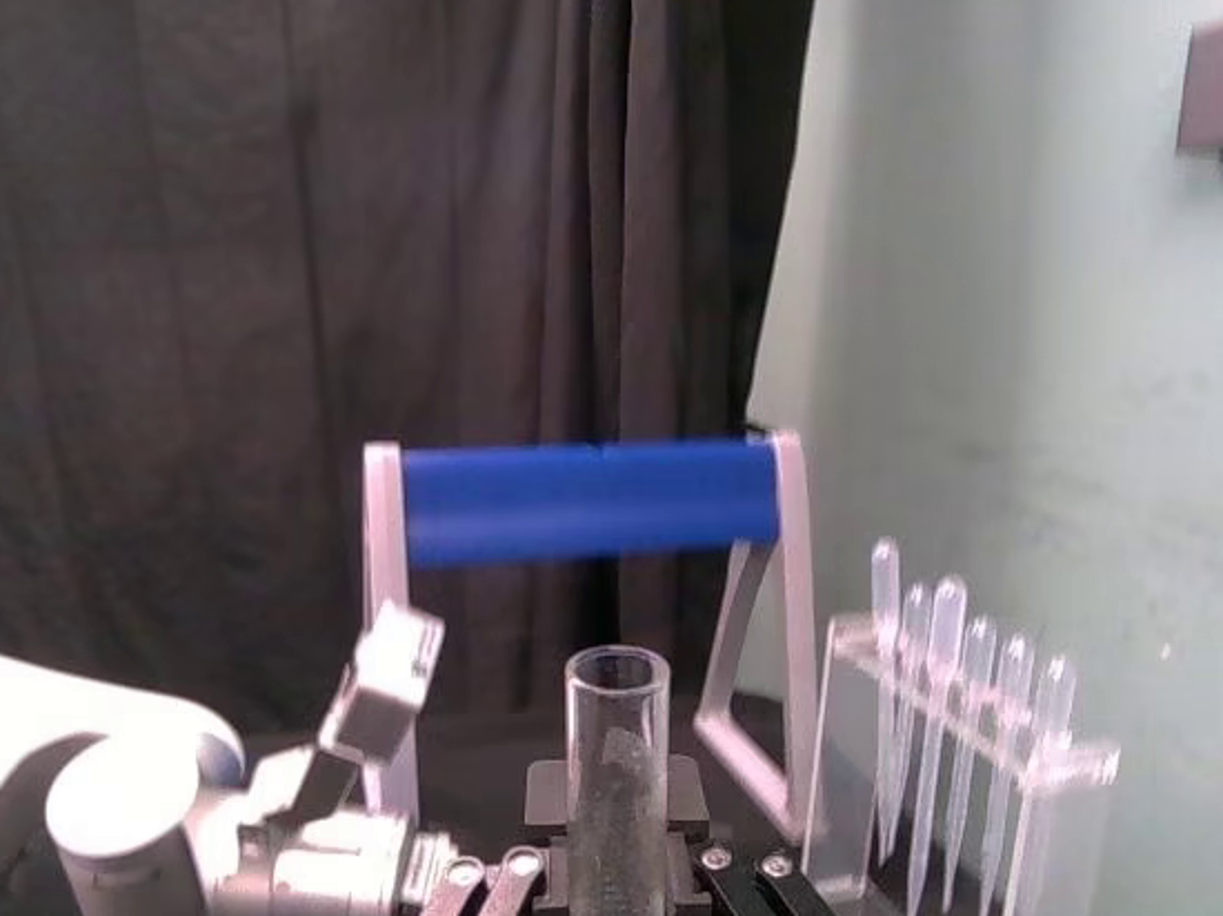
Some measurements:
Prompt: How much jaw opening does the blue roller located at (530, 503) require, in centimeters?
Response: 7.3

